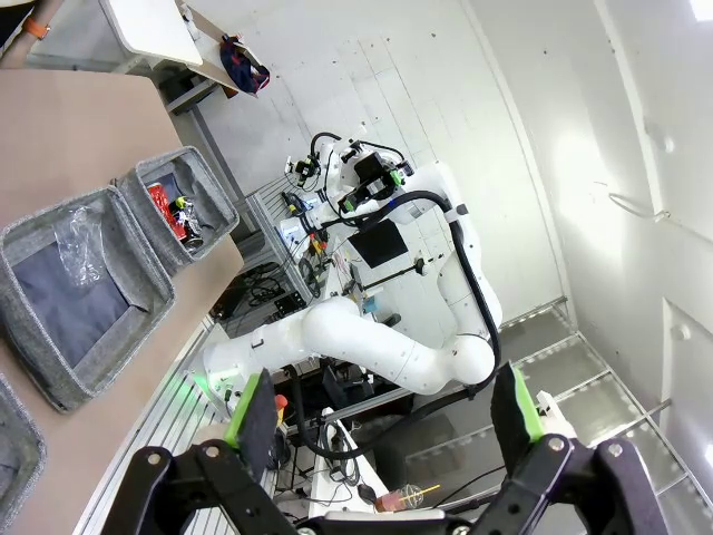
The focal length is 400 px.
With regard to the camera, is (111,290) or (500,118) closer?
(111,290)

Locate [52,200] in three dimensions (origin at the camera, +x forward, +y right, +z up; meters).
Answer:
(0.483, -0.471, 0.113)

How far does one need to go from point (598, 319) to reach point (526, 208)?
4.065ft

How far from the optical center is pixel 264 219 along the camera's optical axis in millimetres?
1987

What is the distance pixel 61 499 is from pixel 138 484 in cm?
42.4

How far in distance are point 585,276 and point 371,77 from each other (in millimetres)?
2578

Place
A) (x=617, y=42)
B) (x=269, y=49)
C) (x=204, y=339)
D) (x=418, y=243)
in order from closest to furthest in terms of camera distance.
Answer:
(x=204, y=339) < (x=617, y=42) < (x=269, y=49) < (x=418, y=243)

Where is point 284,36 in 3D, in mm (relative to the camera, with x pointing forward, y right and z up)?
(3023, -661, 2042)

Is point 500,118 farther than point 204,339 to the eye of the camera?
Yes

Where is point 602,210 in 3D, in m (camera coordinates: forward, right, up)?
(2.645, 1.803, 0.480)

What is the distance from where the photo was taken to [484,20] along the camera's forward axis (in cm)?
296.1

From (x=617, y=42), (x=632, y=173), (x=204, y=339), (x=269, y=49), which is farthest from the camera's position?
(x=269, y=49)

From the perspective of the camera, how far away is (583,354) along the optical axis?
128.54 inches

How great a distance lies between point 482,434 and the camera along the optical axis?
3.069 metres

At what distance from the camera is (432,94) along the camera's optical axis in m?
3.232

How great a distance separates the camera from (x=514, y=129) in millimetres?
3323

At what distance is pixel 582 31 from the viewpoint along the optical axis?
194.3 cm

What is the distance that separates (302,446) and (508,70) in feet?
10.817

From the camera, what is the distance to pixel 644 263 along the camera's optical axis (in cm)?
233.8

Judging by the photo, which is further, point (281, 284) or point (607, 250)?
point (607, 250)

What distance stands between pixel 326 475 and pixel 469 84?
127.92 inches

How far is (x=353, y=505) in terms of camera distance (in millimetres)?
1108

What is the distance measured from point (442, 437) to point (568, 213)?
220.8 centimetres
